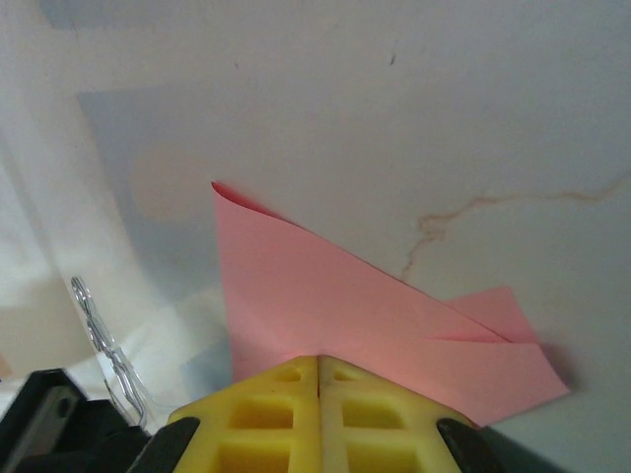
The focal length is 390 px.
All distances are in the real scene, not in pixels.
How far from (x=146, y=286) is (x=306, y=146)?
0.165 metres

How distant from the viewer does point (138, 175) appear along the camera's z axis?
0.152 meters

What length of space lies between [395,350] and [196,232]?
79 millimetres

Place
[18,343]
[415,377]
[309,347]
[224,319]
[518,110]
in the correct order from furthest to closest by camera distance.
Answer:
[18,343], [224,319], [309,347], [415,377], [518,110]

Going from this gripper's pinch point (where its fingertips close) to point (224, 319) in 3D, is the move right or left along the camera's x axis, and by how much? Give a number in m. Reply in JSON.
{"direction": "left", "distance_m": 0.033}

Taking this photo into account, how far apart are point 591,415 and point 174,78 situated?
4.40 inches

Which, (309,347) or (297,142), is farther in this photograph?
(309,347)

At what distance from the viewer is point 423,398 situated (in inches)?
2.77

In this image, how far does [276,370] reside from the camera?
82 mm

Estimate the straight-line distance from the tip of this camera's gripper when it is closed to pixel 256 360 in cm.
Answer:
3.6

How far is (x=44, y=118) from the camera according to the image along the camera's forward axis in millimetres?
269

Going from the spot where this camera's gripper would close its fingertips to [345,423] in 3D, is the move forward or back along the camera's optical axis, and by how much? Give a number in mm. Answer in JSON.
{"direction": "back", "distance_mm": 21}

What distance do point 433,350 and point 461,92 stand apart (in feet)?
0.137

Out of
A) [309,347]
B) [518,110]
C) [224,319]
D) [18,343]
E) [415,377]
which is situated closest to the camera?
[518,110]

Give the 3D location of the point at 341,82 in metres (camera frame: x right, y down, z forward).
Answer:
(0.004, -0.025, 0.062)

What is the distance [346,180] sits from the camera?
68mm

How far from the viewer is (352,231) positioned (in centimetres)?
7.2

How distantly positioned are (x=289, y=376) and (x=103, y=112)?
0.140 m

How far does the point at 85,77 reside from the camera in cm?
16.3

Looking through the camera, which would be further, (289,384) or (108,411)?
(108,411)

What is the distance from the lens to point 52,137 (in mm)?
271

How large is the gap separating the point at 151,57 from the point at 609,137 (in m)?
0.112

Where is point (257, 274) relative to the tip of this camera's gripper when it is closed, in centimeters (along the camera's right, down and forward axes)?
(-1.6, -2.4, 0.9)

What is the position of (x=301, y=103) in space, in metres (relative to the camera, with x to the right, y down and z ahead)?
(-0.002, -0.024, 0.070)

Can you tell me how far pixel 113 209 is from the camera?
0.667ft

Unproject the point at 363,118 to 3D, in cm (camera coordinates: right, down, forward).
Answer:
(0.8, -1.9, 6.1)
